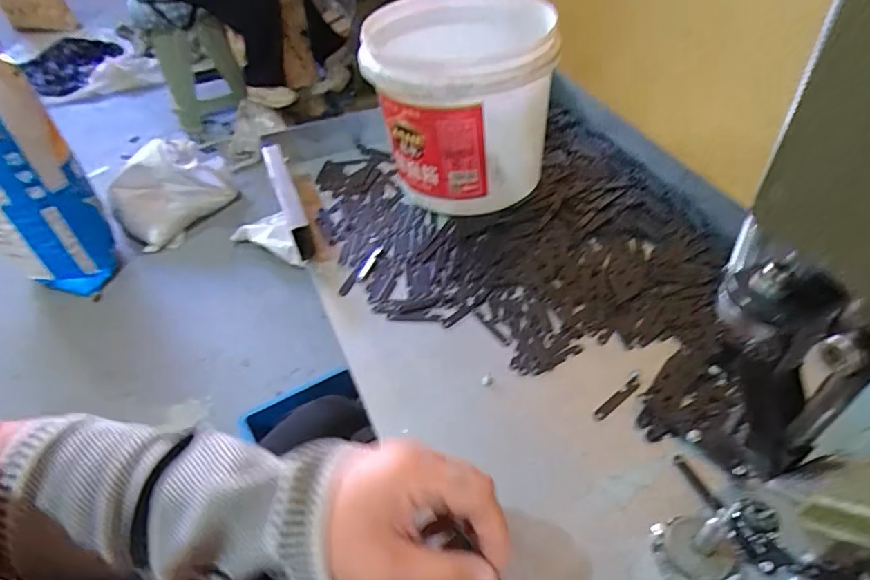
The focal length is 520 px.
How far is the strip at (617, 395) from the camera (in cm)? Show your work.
Endpoints: (595, 420), (640, 377)
Real span ≈ 4.8 cm
Apparent span = sqrt((640 - 595)^2 + (420 - 377)^2) = 62 px
Depth = focal length * real span / apparent span = 520 * 4.8 / 62 = 40.3 cm
